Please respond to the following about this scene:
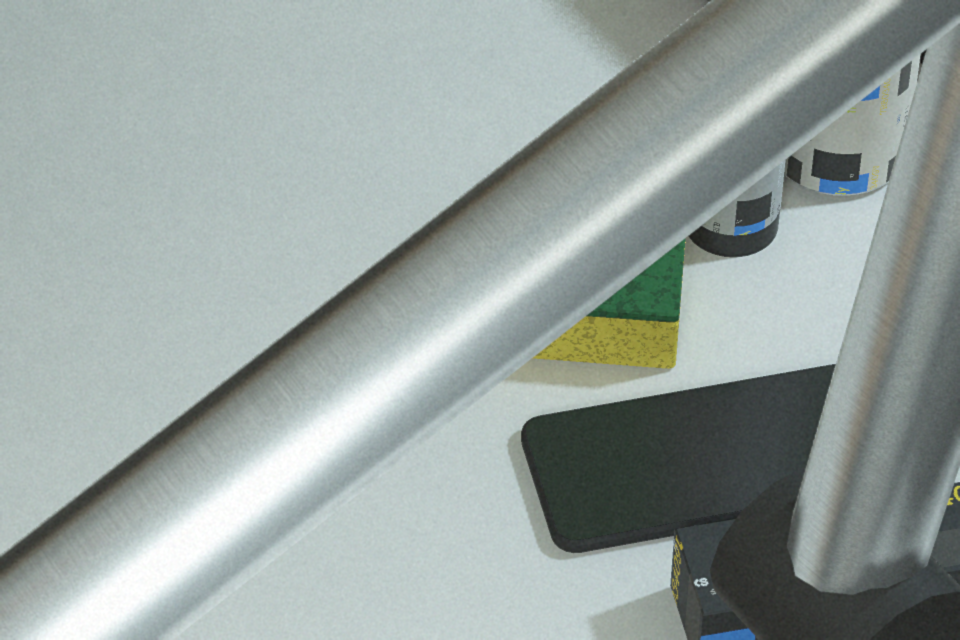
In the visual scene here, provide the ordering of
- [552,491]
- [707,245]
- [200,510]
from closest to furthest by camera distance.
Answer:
[200,510], [552,491], [707,245]

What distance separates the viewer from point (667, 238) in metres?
1.09

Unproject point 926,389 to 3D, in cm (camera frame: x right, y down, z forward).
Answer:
(15.3, 2.4, 124.7)

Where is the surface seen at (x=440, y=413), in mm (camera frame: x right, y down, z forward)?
(-12, 28, 1088)

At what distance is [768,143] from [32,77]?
0.73 metres

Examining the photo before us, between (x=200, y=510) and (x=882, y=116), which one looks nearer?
(x=200, y=510)

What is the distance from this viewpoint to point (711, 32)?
42.95 inches

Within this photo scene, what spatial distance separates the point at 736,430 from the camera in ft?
5.24

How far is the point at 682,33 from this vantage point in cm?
109.8

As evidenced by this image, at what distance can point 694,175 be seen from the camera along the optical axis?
1.08m

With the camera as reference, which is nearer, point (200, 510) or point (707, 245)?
point (200, 510)

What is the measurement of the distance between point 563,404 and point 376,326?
1.791ft

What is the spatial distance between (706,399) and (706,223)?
0.10m

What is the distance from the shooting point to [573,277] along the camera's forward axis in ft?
3.56

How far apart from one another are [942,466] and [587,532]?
0.31 m

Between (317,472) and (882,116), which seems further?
(882,116)

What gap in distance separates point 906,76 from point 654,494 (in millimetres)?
238

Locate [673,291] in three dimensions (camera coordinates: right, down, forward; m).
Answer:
(0.086, -0.013, 1.613)

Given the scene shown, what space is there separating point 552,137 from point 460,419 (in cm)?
52.8

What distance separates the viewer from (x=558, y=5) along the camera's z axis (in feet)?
5.88

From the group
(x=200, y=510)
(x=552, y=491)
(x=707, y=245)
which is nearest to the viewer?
(x=200, y=510)

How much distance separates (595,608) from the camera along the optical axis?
1.54m

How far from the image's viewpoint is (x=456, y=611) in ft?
5.05
